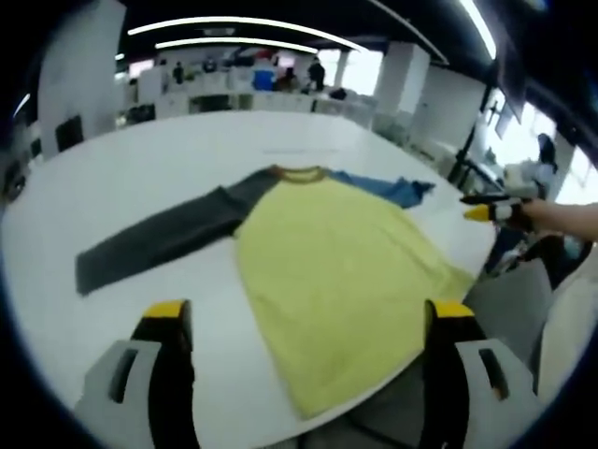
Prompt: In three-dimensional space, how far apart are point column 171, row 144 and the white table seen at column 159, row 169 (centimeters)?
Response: approx. 18 cm

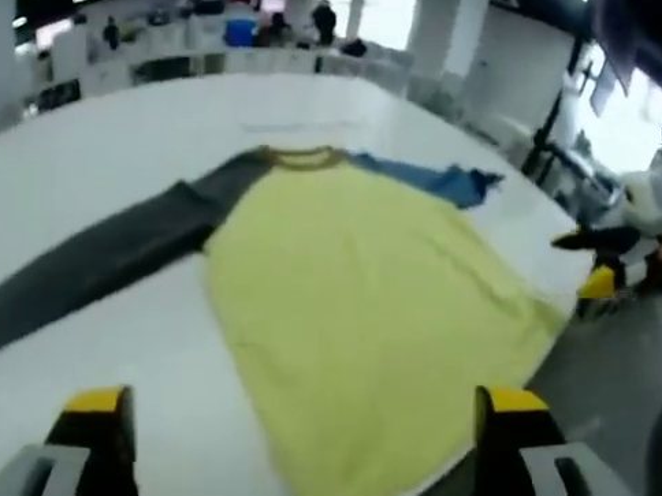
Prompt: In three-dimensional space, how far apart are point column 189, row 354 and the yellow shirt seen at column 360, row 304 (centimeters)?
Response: approx. 15 cm

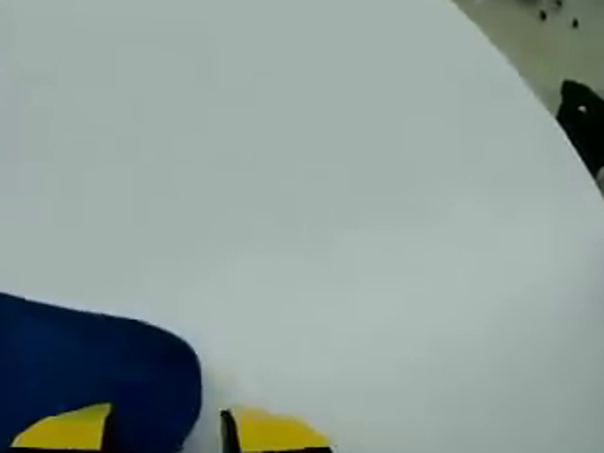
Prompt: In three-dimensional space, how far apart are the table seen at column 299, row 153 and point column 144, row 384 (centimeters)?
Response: approx. 13 cm

